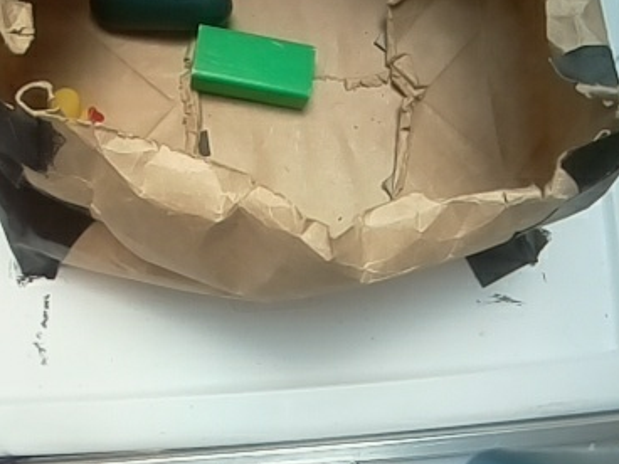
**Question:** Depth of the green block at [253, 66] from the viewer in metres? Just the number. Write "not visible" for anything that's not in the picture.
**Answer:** 0.327

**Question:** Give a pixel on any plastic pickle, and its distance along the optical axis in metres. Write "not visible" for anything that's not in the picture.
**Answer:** not visible

